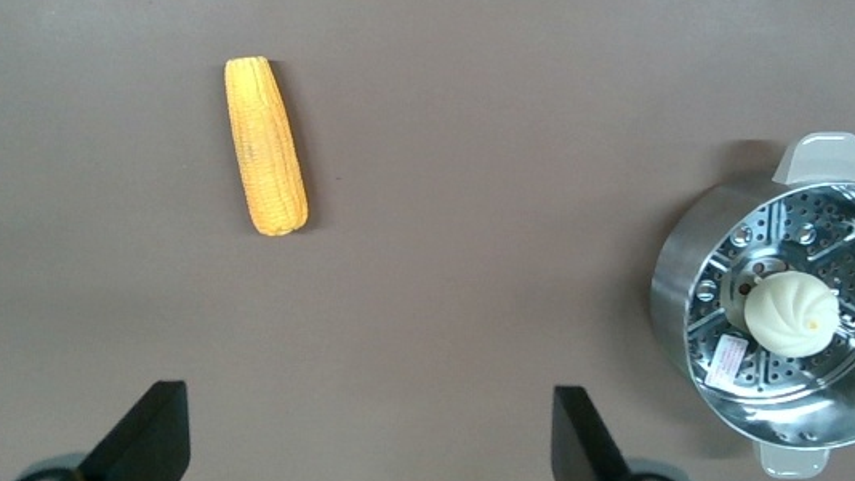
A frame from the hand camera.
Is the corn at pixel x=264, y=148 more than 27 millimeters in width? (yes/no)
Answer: Yes
